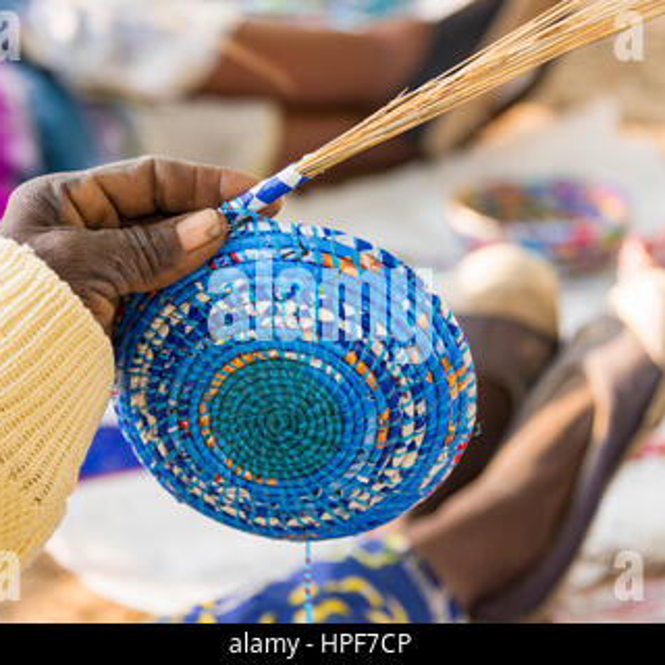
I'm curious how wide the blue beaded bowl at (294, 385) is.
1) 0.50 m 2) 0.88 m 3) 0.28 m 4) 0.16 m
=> 4
